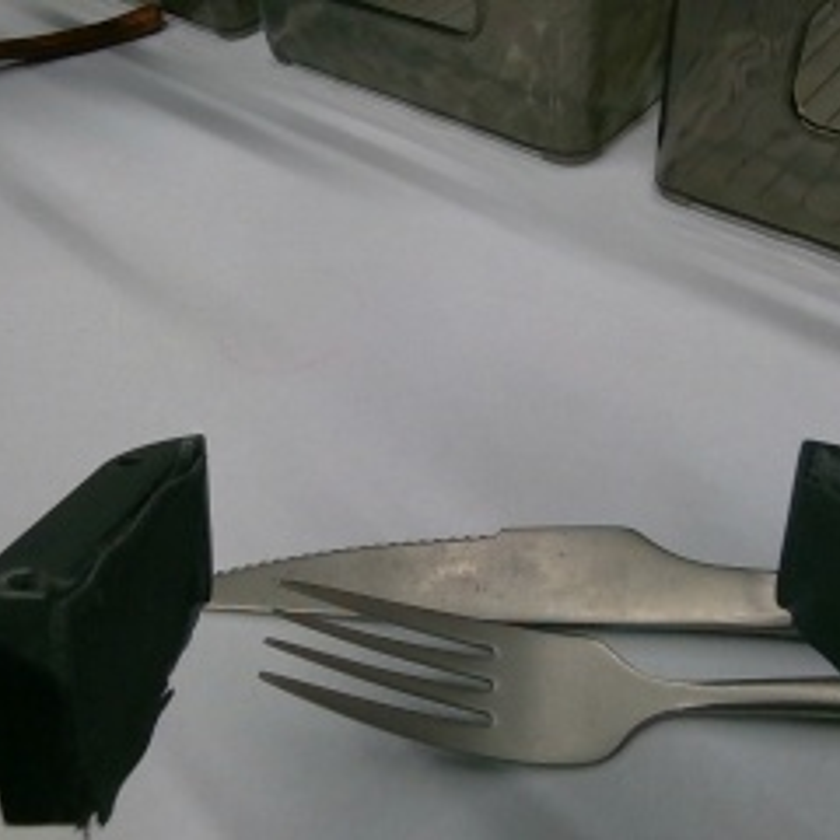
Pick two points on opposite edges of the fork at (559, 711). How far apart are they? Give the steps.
Real size ≈ 2.2 cm
Endpoints: (550, 765), (574, 634)
Apparent size = √((574 − 550)² + (765 − 634)²) = 133 px
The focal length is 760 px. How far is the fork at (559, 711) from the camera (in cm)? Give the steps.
Depth = focal length × real size ÷ apparent size = 760 × 2.2 ÷ 133 = 12.6 cm
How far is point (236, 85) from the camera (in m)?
0.29
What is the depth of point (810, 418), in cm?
15.8
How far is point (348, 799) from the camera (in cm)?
12.4
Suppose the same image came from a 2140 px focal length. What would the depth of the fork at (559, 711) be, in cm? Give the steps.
Depth = focal length × real size ÷ apparent size = 2140 × 2.2 ÷ 133 = 35.4 cm
